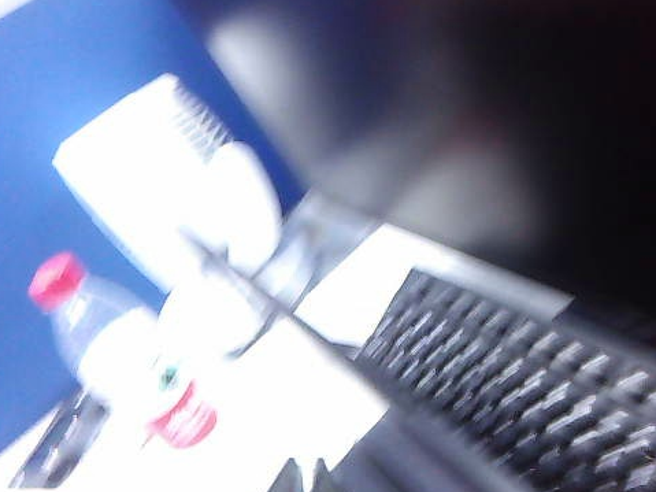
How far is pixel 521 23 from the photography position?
22.4 cm

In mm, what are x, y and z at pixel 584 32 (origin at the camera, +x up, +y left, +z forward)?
(72, -86, 203)

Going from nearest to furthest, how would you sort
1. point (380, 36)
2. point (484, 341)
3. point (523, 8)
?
point (523, 8), point (380, 36), point (484, 341)

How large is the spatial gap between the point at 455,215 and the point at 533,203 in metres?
0.080

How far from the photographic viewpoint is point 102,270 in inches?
30.88

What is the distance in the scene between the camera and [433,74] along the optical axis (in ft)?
0.952

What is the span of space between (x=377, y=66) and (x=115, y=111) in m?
0.476

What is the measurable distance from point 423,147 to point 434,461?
9.01 inches

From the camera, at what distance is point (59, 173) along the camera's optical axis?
2.360ft

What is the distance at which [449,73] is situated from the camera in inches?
10.98

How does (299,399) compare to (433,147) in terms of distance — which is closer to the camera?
(433,147)

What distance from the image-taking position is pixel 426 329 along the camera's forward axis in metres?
0.525

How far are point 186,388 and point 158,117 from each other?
282mm

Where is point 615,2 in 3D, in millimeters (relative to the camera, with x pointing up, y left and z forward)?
(75, -89, 186)

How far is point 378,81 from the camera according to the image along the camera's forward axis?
1.090 ft

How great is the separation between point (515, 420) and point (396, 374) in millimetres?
119

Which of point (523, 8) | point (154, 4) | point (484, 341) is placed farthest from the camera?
point (154, 4)

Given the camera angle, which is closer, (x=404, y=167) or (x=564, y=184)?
(x=564, y=184)

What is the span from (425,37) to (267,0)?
0.416 feet

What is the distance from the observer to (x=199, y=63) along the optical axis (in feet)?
2.486

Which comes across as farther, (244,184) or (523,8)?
(244,184)

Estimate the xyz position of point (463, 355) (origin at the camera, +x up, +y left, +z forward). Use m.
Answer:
(-0.085, -0.106, 0.484)

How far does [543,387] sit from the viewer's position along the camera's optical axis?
16.61 inches
